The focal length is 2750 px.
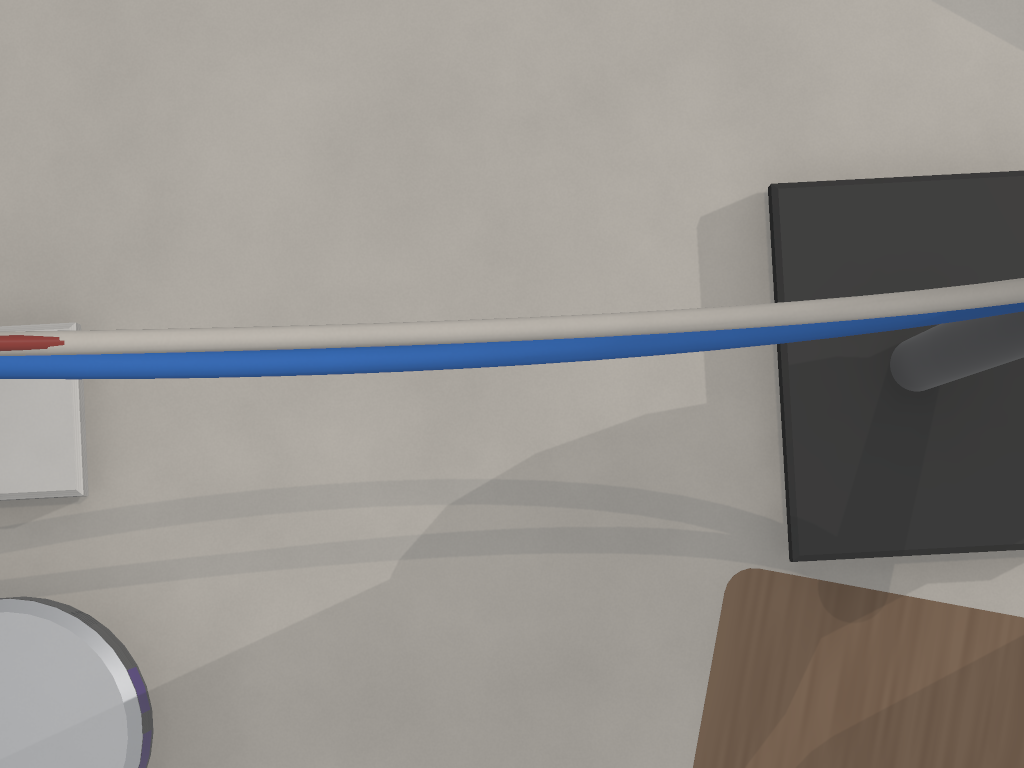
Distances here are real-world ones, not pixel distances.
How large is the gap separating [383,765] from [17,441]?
0.515ft

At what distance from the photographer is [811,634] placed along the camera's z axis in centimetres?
89.0

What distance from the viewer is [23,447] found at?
34.56 inches

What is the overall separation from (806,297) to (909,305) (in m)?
0.269

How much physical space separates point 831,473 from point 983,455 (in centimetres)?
4.9

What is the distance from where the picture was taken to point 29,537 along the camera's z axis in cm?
89.1

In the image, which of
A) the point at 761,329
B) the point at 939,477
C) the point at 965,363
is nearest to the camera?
the point at 761,329

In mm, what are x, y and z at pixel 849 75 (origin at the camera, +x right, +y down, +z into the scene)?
(110, -101, 900)

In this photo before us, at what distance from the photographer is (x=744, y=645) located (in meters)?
0.890

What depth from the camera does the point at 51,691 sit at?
854 millimetres

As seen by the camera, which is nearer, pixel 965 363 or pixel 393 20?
pixel 965 363

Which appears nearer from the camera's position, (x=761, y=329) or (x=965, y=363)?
(x=761, y=329)

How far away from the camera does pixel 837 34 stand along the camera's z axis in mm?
901

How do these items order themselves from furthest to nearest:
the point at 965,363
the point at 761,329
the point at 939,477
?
the point at 939,477 → the point at 965,363 → the point at 761,329

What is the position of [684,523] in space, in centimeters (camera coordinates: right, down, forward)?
(5.6, 4.5, 89.2)

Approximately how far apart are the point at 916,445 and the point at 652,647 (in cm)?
10.7

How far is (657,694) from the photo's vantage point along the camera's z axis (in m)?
0.889

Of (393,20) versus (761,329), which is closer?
(761,329)

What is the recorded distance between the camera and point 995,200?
88.3cm

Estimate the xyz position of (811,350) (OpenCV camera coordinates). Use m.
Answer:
(0.096, -0.011, 0.880)

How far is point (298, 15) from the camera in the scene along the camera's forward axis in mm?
901

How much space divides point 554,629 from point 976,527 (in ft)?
0.457

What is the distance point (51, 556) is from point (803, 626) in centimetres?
24.5
